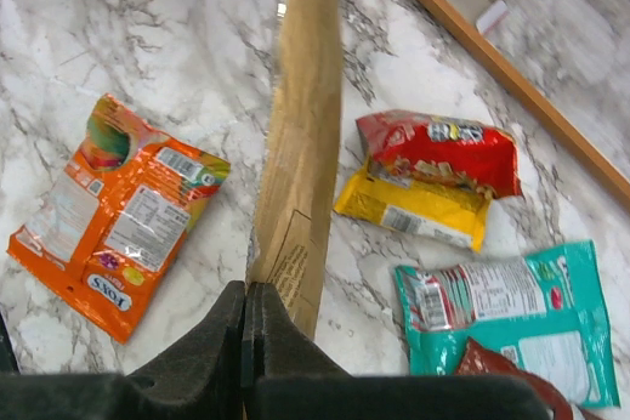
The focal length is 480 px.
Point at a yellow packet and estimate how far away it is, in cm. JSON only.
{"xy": [409, 211], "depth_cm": 39.7}
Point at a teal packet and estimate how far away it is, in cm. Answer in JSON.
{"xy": [506, 302], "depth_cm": 37.7}
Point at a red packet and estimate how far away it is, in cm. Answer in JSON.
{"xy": [440, 151], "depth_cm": 34.5}
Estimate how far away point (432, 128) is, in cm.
33.8
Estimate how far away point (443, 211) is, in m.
0.393
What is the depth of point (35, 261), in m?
0.401
